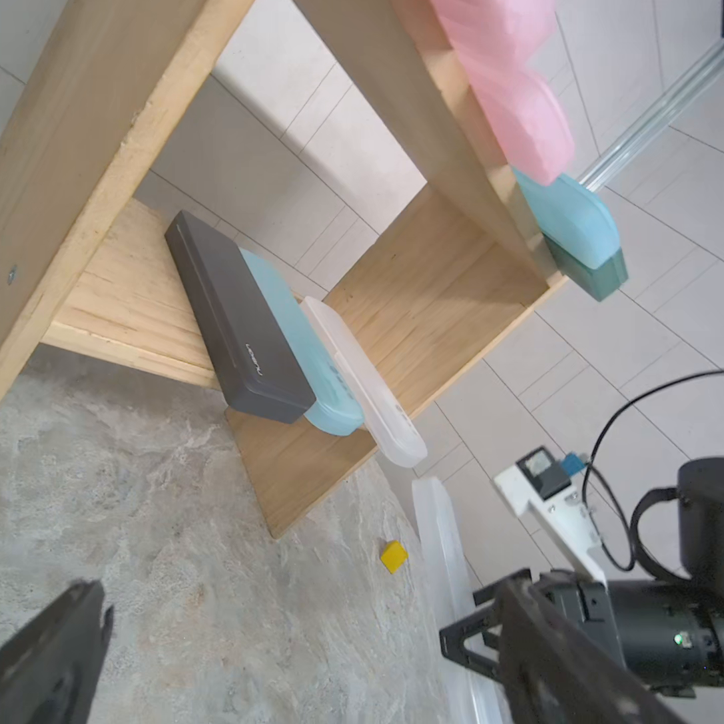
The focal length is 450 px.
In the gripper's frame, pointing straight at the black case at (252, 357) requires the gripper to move down.
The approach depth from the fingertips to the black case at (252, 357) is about 0.201 m.
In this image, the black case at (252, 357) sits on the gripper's left.
